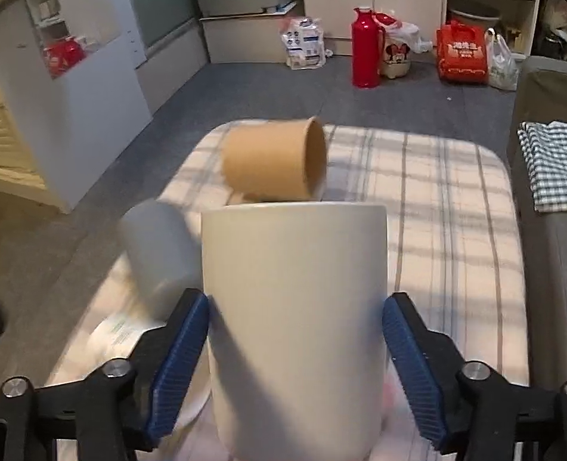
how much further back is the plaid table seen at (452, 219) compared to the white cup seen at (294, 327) 24.1 centimetres
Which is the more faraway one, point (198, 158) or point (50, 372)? point (50, 372)
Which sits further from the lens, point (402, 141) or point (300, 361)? point (402, 141)
